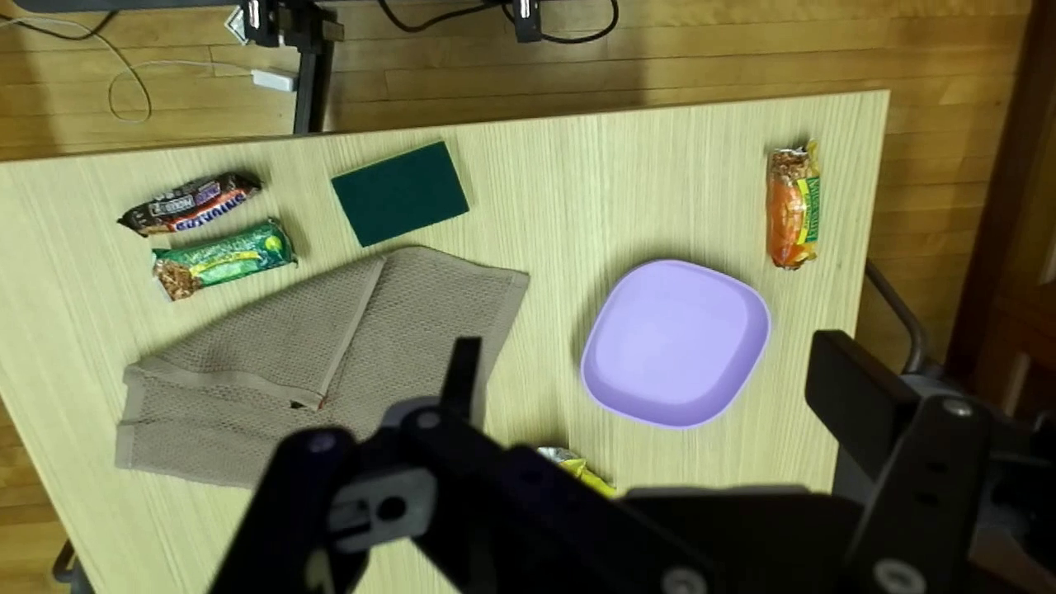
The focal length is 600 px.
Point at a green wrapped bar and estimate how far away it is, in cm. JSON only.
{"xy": [228, 261], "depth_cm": 56.1}
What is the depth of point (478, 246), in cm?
59.9
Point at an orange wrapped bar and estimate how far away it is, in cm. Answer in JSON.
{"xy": [794, 205], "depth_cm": 58.0}
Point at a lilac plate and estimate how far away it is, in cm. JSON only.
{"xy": [677, 337], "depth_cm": 65.4}
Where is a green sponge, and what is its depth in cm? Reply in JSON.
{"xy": [400, 193], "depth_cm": 55.6}
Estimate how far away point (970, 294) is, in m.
1.459
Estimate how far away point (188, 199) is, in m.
0.540
